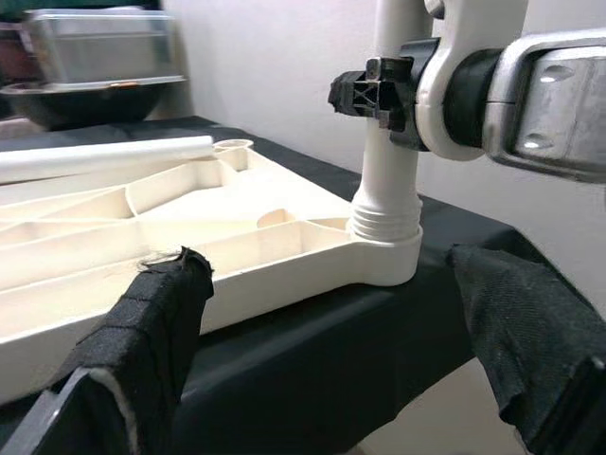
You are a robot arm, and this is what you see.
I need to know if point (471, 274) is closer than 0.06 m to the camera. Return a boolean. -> False
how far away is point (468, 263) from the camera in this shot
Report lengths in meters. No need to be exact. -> I'd say 0.09 m.
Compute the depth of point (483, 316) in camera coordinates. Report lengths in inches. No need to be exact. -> It's about 3 in away.
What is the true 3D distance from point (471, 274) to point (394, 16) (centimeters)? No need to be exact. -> Roughly 18 cm in a straight line.
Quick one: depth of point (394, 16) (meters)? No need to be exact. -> 0.22 m, roughly.
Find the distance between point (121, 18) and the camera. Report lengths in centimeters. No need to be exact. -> Its depth is about 86 cm.
